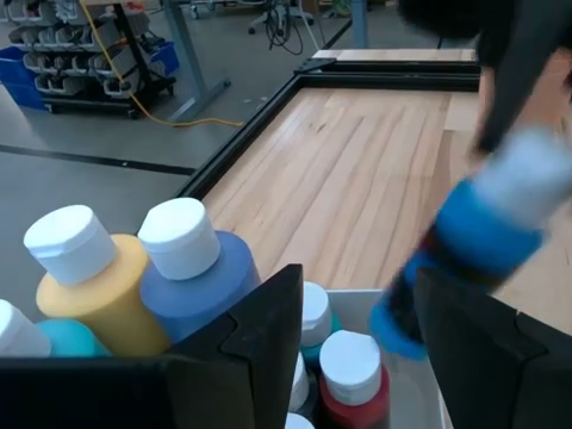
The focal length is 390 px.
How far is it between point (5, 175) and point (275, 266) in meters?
2.780

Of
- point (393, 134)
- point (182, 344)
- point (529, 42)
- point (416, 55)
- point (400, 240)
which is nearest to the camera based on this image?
point (182, 344)

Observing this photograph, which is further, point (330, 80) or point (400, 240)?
point (330, 80)

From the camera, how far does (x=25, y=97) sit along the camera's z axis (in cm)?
333.4

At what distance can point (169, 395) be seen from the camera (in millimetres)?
37

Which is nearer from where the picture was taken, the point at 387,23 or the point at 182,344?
the point at 182,344

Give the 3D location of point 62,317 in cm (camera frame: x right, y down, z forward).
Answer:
(-8.9, 4.2, 16.3)

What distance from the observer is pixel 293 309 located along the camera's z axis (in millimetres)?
90

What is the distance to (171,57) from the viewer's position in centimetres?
319.5

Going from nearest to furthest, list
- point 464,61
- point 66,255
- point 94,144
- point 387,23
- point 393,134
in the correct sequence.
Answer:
point 66,255
point 393,134
point 464,61
point 94,144
point 387,23

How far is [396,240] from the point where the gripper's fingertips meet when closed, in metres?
0.258

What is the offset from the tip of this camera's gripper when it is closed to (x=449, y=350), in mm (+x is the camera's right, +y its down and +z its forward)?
(14, 10, -28)

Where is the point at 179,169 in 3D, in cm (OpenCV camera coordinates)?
(-59.2, -25.1, 224.6)

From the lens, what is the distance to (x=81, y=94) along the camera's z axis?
9.919ft

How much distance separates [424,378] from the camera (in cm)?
24.7

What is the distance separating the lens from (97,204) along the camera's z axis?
6.962 ft

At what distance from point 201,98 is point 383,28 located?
1.660 m

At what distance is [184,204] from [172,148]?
7.953 ft

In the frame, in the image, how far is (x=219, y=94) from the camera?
117.84 inches

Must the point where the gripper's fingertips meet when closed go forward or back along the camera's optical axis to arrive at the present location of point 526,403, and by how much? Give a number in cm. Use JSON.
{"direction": "back", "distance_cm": 5.4}

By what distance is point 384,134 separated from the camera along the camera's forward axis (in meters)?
0.499

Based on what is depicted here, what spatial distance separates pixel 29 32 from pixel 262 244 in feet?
10.691

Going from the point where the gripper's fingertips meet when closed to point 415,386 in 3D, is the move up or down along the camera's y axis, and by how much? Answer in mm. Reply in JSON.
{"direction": "down", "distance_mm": 93}

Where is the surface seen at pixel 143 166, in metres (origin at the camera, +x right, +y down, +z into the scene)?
(-0.819, -0.280, 2.338)

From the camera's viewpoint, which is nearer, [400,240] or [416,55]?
[400,240]

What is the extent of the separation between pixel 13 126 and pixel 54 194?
1293mm

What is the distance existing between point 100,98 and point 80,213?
3148mm
